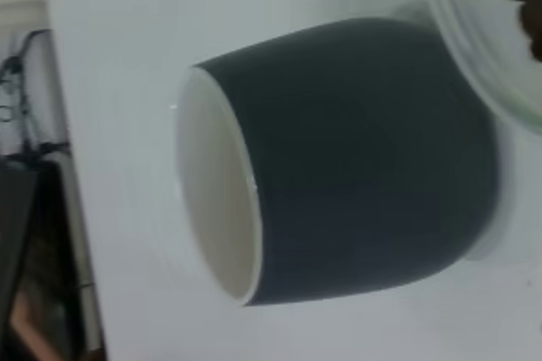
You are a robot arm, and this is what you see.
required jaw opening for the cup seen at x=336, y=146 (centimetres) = 11.1
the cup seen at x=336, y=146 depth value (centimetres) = 33.7
